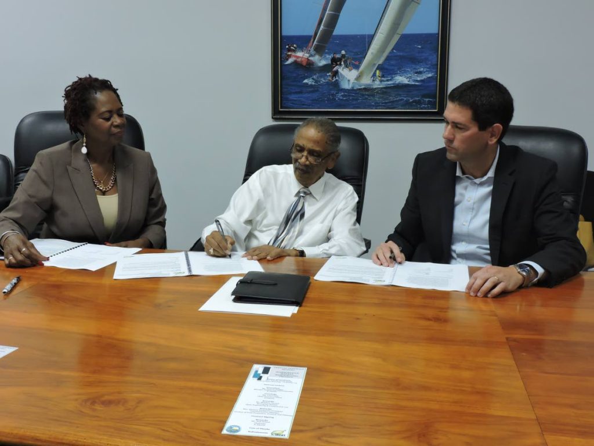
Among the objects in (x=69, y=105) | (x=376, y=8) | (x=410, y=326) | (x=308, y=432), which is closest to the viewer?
(x=308, y=432)

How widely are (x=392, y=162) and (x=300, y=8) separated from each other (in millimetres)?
974

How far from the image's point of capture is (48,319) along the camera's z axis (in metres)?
1.31

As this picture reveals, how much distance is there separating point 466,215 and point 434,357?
1.00 metres

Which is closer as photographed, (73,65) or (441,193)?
(441,193)

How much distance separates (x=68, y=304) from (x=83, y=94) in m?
1.15

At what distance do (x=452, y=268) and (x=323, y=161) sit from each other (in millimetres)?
798

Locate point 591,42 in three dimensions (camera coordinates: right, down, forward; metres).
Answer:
(1.49, -0.91, 2.77)

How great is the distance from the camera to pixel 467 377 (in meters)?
1.03

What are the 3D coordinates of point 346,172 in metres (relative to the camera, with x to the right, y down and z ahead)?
(0.22, -0.22, 2.42)

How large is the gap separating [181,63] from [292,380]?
8.41 ft

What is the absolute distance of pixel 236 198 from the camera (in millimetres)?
2373

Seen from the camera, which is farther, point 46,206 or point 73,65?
point 73,65

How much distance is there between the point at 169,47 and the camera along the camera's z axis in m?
3.17

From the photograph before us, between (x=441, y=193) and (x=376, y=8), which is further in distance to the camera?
(x=376, y=8)

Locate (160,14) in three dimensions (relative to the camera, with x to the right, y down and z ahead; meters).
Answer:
(-0.78, -1.19, 3.14)

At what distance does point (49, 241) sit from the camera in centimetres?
207

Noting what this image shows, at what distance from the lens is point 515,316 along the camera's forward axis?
1.33 meters

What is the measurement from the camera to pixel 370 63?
298 cm

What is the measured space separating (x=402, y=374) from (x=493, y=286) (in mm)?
551

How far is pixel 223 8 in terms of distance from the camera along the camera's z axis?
10.1 ft

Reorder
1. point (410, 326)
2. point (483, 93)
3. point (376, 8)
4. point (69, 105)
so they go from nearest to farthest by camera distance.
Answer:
point (410, 326) → point (483, 93) → point (69, 105) → point (376, 8)

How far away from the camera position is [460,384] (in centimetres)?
100
